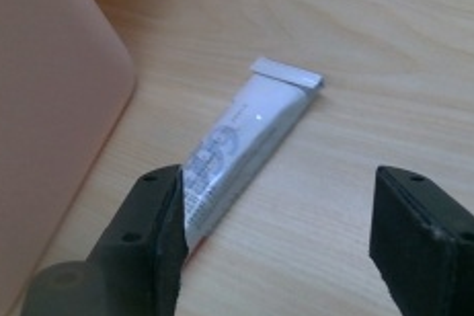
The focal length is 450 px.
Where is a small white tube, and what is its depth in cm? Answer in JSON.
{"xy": [271, 101], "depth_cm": 18.5}
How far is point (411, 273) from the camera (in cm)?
8.2
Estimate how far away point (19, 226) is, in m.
0.18
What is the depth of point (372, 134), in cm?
18.1
